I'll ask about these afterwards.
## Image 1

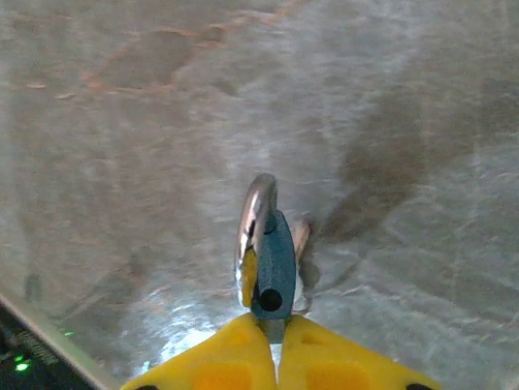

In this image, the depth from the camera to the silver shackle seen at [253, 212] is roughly 87 millimetres.
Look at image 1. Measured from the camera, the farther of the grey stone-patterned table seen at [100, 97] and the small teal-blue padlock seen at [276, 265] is the grey stone-patterned table.
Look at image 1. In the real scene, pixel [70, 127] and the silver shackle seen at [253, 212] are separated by 123 millimetres, point to point.
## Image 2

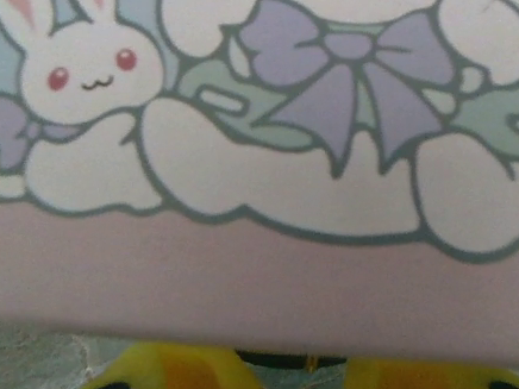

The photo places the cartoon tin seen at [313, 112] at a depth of 42 millimetres.
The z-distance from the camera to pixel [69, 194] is 47 millimetres.
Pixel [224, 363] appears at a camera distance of 75 millimetres.
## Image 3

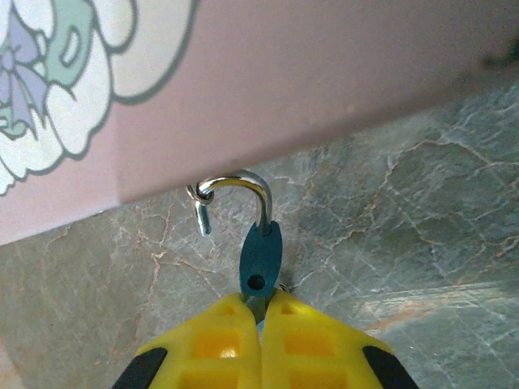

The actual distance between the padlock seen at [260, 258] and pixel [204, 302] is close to 87 millimetres.
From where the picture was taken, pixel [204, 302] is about 164 millimetres away.
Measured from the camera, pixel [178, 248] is 162 millimetres away.
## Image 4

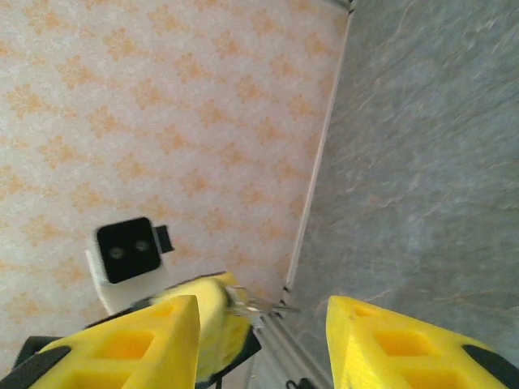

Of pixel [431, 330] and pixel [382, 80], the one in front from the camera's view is pixel [431, 330].
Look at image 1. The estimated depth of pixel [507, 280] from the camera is 85 millimetres.
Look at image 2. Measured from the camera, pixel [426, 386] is 65 millimetres away.
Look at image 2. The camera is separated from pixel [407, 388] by 70 millimetres.
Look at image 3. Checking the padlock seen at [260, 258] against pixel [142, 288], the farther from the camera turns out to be pixel [142, 288].
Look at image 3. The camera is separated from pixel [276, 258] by 92 millimetres.
